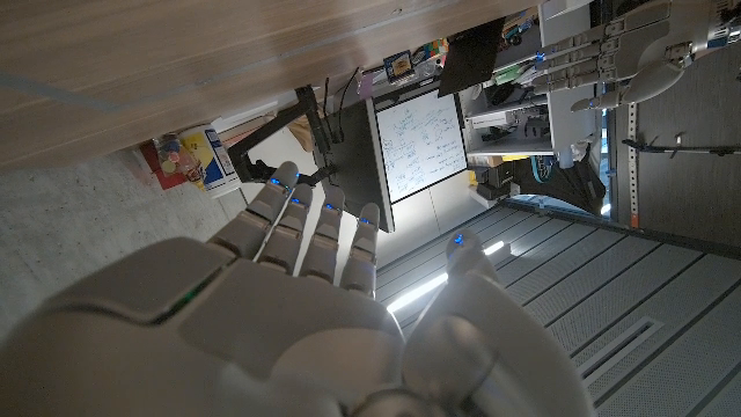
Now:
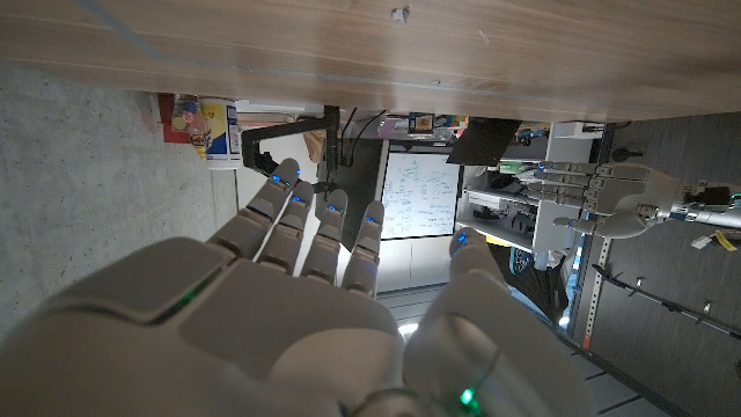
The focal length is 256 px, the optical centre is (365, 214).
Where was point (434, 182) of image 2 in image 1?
[433, 123]
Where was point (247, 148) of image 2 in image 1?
[238, 164]
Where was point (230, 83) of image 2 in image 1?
[197, 105]
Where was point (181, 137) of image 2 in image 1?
[176, 178]
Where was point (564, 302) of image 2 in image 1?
[601, 191]
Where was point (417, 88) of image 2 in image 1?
[380, 28]
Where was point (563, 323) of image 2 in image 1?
[605, 212]
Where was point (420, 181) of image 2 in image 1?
[419, 128]
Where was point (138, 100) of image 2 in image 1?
[123, 159]
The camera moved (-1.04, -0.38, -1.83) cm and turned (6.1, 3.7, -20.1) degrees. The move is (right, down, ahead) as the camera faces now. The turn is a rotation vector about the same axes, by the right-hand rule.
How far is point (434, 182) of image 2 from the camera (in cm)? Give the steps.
Same point in image 1: (433, 123)
Lens distortion: small
Without the rotation = (433, 123) rotated by (-6.1, -3.7, 20.1) degrees = (436, 178)
Parallax in y = 178 - 182 = -4 px, too small to triangulate
Depth by eye ≈ 243.5 cm
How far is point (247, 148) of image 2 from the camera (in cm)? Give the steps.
Same point in image 1: (238, 164)
Lens distortion: small
Without the rotation = (238, 164) rotated by (-6.1, -3.7, 20.1) degrees = (241, 147)
Parallax in x = 241 - 247 = -6 px, too small to triangulate
Depth by eye ≈ 71.7 cm
